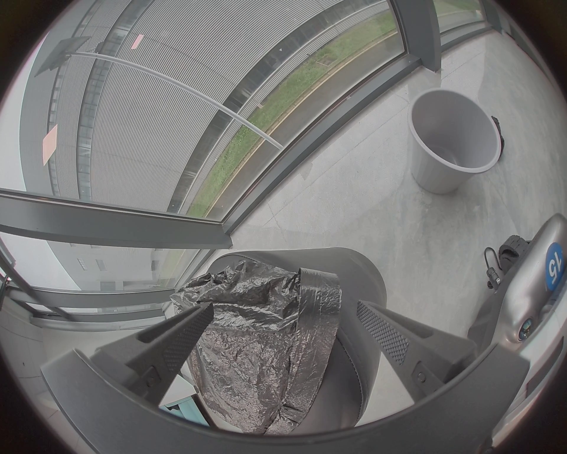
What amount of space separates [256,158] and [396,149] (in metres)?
0.555

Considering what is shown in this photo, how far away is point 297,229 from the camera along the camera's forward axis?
64.3 cm

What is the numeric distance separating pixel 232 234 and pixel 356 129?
835 millimetres

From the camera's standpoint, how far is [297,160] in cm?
63.0

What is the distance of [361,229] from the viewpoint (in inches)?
19.49

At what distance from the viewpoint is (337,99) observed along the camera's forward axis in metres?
0.502

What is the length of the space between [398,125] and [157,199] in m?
1.012

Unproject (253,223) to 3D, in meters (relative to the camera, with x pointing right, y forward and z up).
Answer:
(-0.157, 0.798, 0.022)

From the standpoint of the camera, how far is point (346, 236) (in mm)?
525

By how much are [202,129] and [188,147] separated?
0.081 meters

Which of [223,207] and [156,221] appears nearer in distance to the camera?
[156,221]

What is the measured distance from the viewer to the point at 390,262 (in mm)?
431

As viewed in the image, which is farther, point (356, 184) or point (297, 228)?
point (297, 228)

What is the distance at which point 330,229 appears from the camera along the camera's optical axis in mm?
559

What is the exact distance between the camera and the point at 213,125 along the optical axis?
431 millimetres

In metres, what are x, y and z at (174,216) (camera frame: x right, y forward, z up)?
(-0.542, 0.664, 0.057)

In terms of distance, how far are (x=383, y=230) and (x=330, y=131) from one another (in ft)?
1.437

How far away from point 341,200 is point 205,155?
539mm

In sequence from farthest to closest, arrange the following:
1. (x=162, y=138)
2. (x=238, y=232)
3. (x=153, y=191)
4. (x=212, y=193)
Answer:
1. (x=238, y=232)
2. (x=212, y=193)
3. (x=153, y=191)
4. (x=162, y=138)

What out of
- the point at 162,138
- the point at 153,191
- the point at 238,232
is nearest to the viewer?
the point at 162,138

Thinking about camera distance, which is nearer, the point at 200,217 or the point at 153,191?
the point at 153,191

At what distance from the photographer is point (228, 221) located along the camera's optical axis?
0.860 meters

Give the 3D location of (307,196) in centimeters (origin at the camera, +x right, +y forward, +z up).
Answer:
(9.9, 62.3, 12.9)
